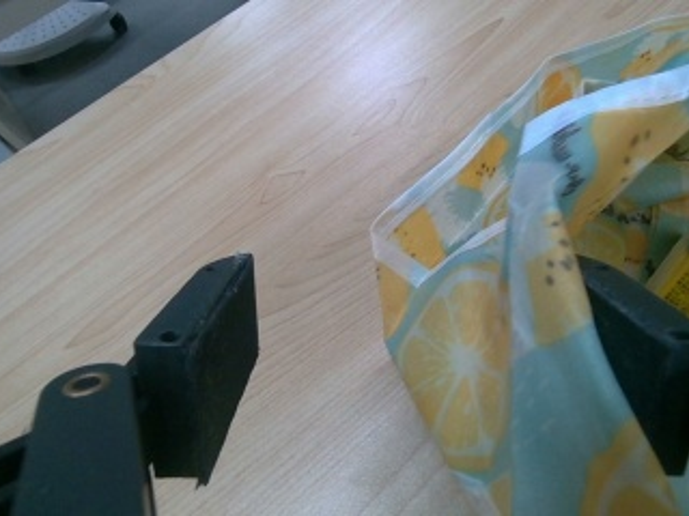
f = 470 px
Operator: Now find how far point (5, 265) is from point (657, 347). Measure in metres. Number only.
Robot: 0.331
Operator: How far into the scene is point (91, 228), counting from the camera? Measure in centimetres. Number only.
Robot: 28.4
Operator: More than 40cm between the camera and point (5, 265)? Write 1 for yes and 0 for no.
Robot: 0
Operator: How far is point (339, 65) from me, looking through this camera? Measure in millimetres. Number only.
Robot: 314
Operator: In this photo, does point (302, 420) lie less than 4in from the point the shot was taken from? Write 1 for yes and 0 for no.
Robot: 0
